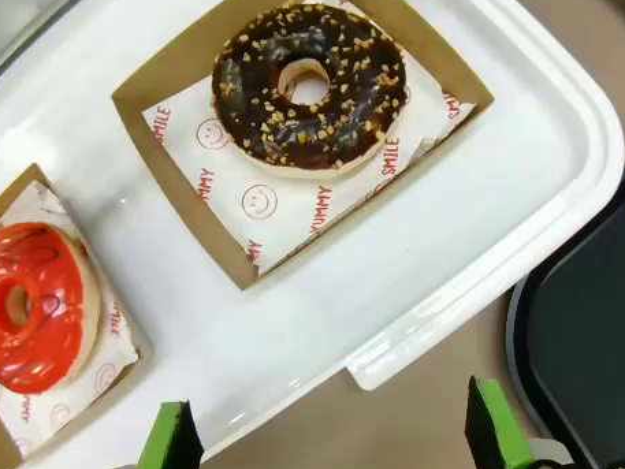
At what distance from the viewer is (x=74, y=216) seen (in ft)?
0.88

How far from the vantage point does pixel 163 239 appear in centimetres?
25.6

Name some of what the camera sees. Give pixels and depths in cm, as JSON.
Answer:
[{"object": "red-iced donut", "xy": [26, 306], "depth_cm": 23.7}]

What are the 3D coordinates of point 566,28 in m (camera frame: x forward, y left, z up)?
(0.244, -0.147, 0.122)

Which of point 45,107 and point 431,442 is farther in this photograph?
point 45,107

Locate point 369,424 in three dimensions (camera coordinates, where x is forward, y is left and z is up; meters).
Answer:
(0.228, -0.029, -0.093)

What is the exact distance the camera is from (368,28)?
0.23 m

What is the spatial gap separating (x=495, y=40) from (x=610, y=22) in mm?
88

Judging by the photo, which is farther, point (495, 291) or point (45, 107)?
point (45, 107)

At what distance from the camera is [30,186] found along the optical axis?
0.25 meters

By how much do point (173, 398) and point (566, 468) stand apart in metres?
0.20

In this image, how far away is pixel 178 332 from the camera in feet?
0.81

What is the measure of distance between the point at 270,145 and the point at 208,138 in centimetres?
5.2

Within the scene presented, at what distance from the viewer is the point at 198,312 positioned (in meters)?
0.25

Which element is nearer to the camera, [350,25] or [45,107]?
[350,25]

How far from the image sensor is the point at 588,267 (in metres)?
0.22

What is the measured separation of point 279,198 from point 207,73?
82 mm

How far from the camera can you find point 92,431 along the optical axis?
245mm
